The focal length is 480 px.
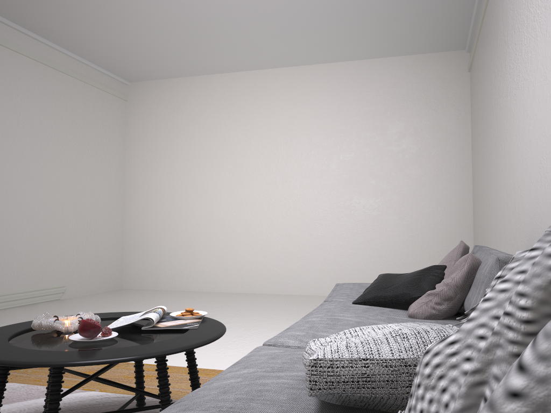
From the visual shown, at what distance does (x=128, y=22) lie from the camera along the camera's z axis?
537 centimetres

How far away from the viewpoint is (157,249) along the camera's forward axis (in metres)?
7.19

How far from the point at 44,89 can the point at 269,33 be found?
112 inches

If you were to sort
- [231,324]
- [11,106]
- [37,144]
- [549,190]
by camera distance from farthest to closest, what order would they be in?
[37,144] > [11,106] > [231,324] > [549,190]

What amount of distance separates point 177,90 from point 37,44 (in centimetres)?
200

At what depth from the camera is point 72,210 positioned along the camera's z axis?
6.30 meters

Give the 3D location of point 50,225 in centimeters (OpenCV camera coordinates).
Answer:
(-303, 23, 593)

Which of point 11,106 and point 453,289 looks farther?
point 11,106

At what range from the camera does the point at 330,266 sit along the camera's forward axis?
6.47m

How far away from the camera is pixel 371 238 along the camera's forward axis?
6.34 metres

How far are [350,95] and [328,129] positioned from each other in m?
0.54

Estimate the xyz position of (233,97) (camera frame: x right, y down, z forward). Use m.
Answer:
(-0.89, -1.61, 6.99)

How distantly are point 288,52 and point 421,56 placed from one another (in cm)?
176

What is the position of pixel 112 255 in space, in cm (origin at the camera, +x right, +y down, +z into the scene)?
(-271, 72, 707)

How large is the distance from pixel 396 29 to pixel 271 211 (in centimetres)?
286

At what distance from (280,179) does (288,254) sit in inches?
41.6

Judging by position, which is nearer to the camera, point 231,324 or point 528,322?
point 528,322

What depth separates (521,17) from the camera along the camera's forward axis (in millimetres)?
2841

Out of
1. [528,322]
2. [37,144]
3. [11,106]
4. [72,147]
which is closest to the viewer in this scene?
[528,322]

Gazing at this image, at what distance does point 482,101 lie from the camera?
4.80 m

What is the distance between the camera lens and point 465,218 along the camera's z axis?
6.04 m

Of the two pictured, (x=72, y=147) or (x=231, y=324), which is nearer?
(x=231, y=324)

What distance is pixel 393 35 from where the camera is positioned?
5.72 m
